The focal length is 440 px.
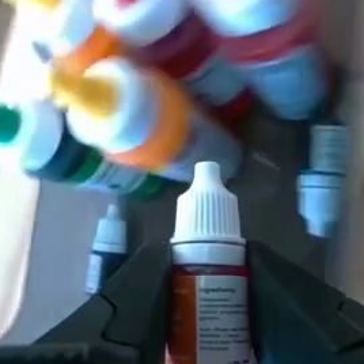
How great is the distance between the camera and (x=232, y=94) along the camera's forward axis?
0.644 ft

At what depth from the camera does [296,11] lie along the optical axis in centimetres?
13.5

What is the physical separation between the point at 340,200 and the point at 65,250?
0.526 ft

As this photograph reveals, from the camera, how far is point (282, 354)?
0.261ft

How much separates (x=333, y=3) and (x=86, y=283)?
0.20 m

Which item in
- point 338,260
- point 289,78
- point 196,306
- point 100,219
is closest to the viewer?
point 196,306

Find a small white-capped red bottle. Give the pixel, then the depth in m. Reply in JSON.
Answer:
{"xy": [208, 295], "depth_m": 0.091}

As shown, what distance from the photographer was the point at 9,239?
11.36 inches

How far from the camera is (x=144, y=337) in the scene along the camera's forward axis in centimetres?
6.3

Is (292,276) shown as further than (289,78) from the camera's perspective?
No

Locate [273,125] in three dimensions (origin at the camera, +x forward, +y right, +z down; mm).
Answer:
(214, 44, -27)

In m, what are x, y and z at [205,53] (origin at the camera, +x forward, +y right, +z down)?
(0.164, 0.009, -0.048)

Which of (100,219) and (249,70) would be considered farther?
(100,219)

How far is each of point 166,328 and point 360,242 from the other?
5.09 inches

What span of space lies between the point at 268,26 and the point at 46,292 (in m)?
0.20

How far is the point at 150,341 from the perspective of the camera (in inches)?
2.65

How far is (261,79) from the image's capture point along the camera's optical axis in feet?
0.53

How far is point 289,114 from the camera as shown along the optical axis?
0.20m
